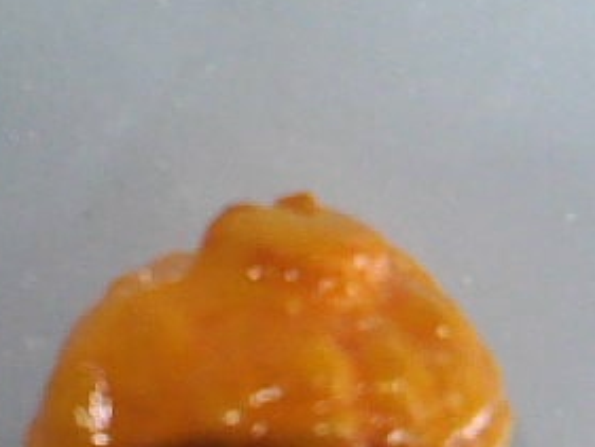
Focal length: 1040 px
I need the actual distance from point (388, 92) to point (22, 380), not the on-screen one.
roughly 6cm
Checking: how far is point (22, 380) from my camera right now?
roughly 12cm
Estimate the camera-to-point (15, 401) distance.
roughly 13cm
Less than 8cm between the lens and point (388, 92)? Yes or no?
no
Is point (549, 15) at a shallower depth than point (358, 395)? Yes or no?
no
